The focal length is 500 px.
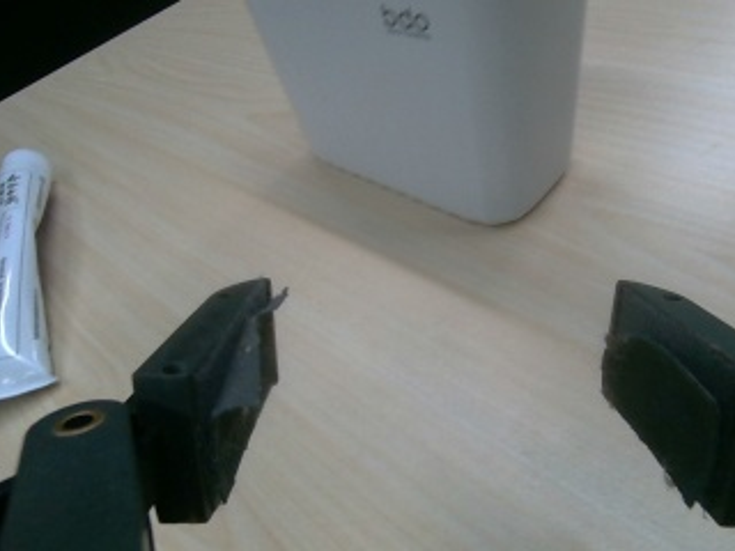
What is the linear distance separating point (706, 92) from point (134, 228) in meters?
0.324

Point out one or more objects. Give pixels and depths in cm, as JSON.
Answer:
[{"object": "tube", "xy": [5, 281], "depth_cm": 25.1}, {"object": "holder", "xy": [426, 92], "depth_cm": 18.6}]

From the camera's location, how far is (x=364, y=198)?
0.862 ft

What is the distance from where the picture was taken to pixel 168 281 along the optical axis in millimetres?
258

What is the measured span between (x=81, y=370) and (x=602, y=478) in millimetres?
220

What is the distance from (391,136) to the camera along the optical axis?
0.723 ft

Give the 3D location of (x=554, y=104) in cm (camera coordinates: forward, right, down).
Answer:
(19.3, 7.4, -6.8)

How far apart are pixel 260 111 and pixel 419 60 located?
19.8cm

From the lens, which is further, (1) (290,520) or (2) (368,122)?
(2) (368,122)

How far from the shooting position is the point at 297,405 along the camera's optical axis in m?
0.194

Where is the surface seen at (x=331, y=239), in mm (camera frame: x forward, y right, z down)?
(249, -17, -18)

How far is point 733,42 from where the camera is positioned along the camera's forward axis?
0.275m

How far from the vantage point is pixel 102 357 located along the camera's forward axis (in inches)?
9.25

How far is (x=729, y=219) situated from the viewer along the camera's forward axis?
0.199 meters

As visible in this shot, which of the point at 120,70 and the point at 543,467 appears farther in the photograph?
the point at 120,70

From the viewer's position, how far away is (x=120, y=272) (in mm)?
272

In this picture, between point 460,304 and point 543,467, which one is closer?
point 543,467

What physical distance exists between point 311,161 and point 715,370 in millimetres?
255
